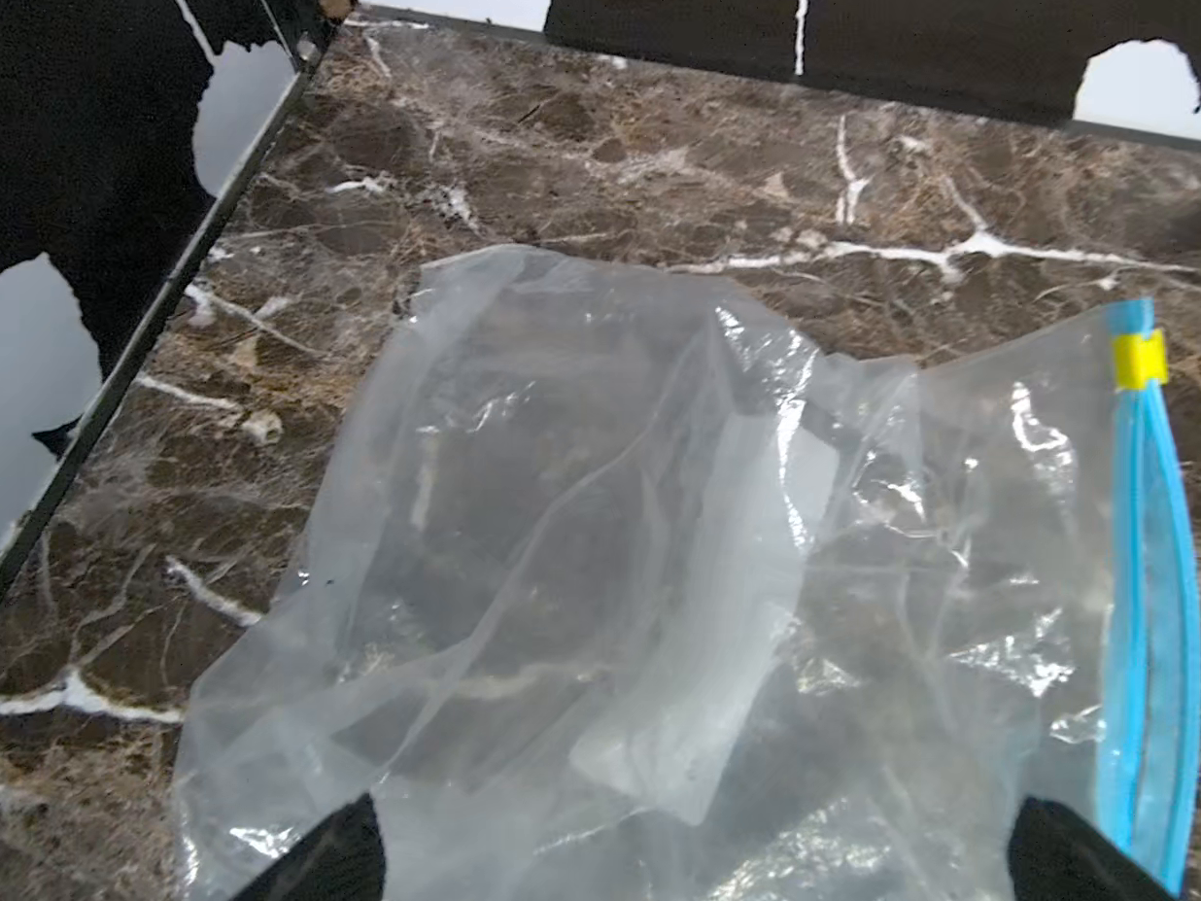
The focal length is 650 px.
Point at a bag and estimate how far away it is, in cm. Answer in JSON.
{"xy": [875, 659], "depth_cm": 23.5}
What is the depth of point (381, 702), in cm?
22.2
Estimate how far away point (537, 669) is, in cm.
22.9
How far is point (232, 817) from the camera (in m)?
0.21
